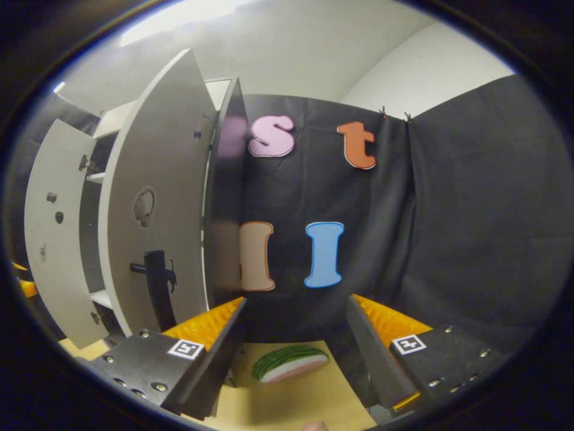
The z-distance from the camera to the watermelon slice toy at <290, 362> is 43.1 cm.
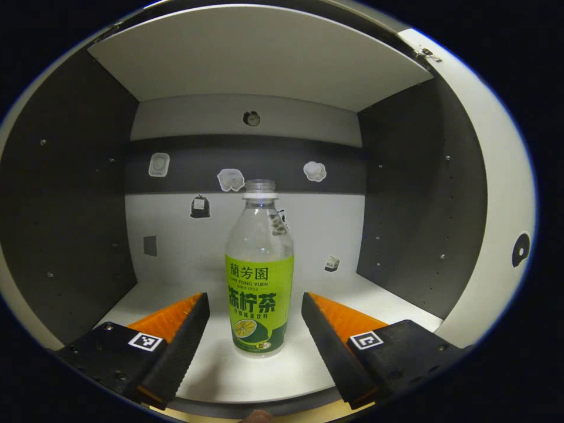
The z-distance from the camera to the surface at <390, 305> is 24.8 cm.
